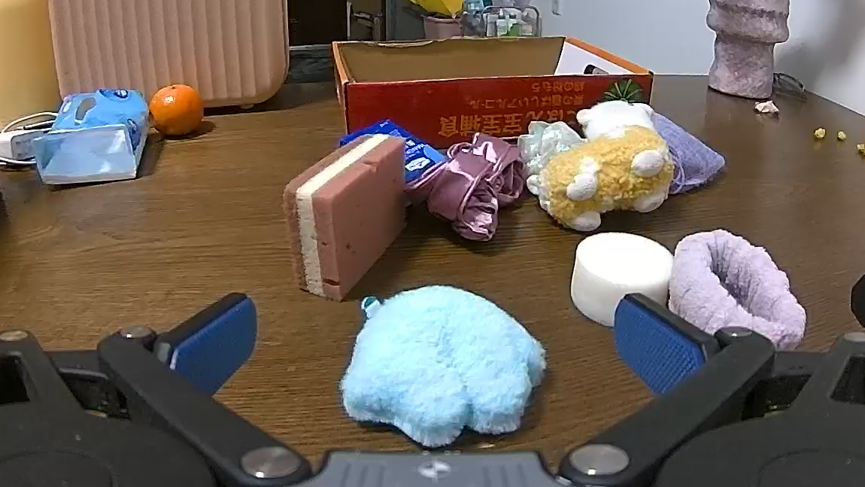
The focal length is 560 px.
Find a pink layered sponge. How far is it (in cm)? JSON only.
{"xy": [346, 209], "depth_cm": 31.7}
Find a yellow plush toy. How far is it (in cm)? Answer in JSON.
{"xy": [621, 168], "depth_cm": 38.5}
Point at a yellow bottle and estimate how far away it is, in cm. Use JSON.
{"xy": [11, 22], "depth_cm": 55.7}
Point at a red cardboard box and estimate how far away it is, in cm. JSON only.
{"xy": [446, 90], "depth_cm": 52.9}
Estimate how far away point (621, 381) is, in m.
0.26
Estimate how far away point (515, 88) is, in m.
0.55
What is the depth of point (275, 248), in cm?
37.8
